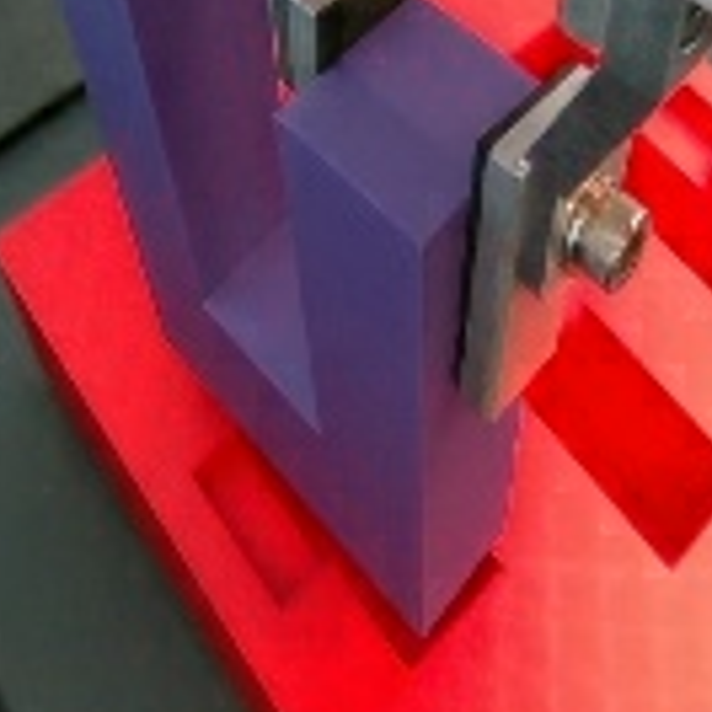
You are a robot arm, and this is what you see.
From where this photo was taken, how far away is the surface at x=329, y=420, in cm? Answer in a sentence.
The surface at x=329, y=420 has a depth from the camera of 17.0 cm.

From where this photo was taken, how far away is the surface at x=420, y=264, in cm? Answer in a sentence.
The surface at x=420, y=264 has a depth from the camera of 11.7 cm.

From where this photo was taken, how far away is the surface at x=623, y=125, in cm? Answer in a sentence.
The surface at x=623, y=125 has a depth from the camera of 11.1 cm.

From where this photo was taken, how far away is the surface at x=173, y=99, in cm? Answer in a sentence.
The surface at x=173, y=99 has a depth from the camera of 17.0 cm.

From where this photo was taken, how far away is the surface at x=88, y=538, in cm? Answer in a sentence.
The surface at x=88, y=538 has a depth from the camera of 28.4 cm.

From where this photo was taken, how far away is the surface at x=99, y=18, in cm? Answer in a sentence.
The surface at x=99, y=18 has a depth from the camera of 16.6 cm.

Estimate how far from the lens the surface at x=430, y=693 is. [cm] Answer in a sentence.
The distance from the camera to the surface at x=430, y=693 is 20.7 cm.

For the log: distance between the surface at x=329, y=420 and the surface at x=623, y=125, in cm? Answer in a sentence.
The surface at x=329, y=420 and the surface at x=623, y=125 are 7.8 cm apart.

